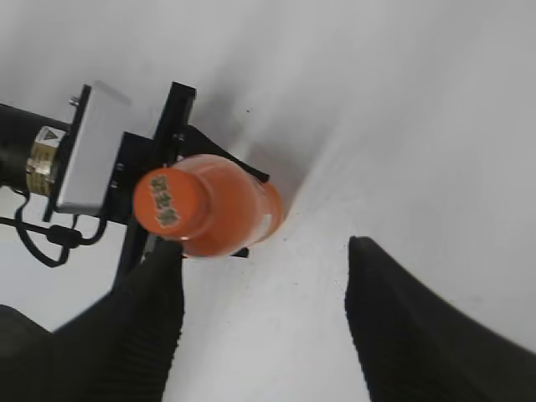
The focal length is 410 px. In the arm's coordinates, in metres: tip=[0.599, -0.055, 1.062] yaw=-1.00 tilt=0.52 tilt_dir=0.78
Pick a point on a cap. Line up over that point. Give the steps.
Cap: pixel (169, 200)
Where the gripper would land: (294, 233)
Gap right in the image ≈ -0.046 m
Gap up in the image ≈ 0.024 m
Image right, in the arm's axes = (cos(yaw), sin(yaw)) = (cos(-1.00), sin(-1.00)) = (0.540, -0.841)
Image up, in the arm's axes = (-sin(yaw), cos(yaw)) = (0.841, 0.540)
Move = gap right · image right + gap up · image up = -0.046 · (0.540, -0.841) + 0.024 · (0.841, 0.540) = (-0.005, 0.052) m
New position = tip + move = (0.599, -0.055) + (-0.005, 0.052) = (0.594, -0.003) m
Length of the move = √((-0.005)² + 0.052²) = 0.052 m
Lined up to begin with (within 0.02 m)? 0.052 ≥ 0.02, so no
